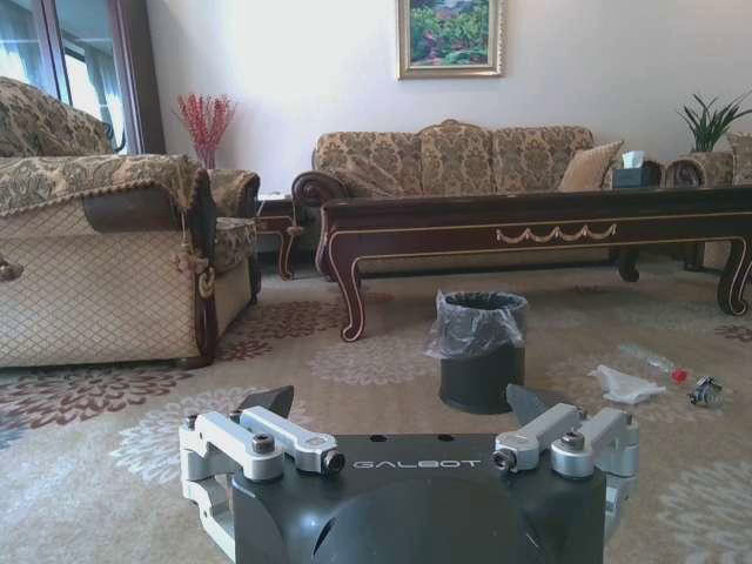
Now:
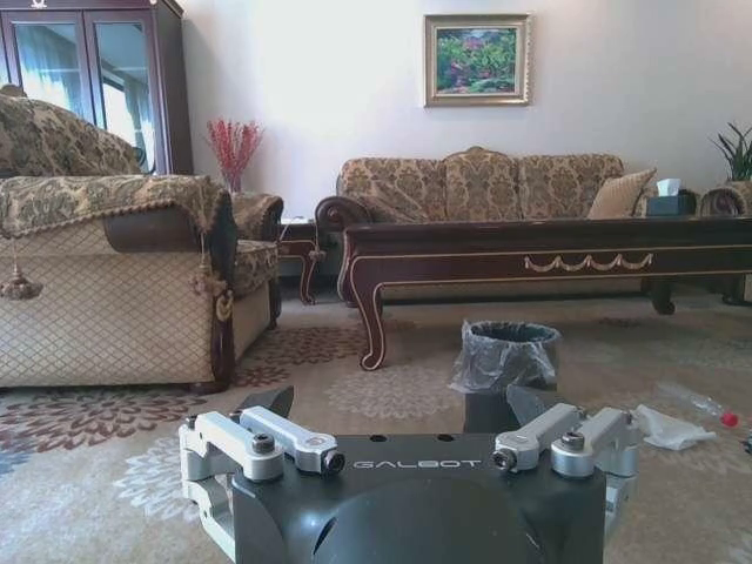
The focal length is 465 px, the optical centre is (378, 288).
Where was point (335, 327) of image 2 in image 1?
[315, 301]
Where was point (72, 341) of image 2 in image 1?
[55, 321]
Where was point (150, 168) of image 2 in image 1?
[119, 144]
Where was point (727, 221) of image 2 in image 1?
[688, 192]
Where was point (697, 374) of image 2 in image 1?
[655, 336]
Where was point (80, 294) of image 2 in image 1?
[61, 275]
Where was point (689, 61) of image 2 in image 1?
[657, 32]
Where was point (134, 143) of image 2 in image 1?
[101, 119]
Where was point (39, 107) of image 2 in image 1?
[4, 84]
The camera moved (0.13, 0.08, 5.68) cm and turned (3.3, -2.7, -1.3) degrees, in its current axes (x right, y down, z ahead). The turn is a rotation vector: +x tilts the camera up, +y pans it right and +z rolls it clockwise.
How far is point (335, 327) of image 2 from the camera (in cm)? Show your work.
Same point in image 1: (315, 301)
Lens distortion: small
With the camera's turn undone = (315, 301) rotated by (-3.3, 2.7, 1.3) degrees = (336, 327)
Parallax in x = 336 − 335 = 1 px, too small to triangulate
Depth by eye ≈ 230.2 cm
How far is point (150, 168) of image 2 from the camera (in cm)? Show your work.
Same point in image 1: (119, 144)
Lens distortion: small
With the camera's turn undone = (119, 144) rotated by (-3.3, 2.7, 1.3) degrees = (154, 171)
Parallax in x = 154 − 150 = 4 px, too small to triangulate
Depth by eye ≈ 318.1 cm
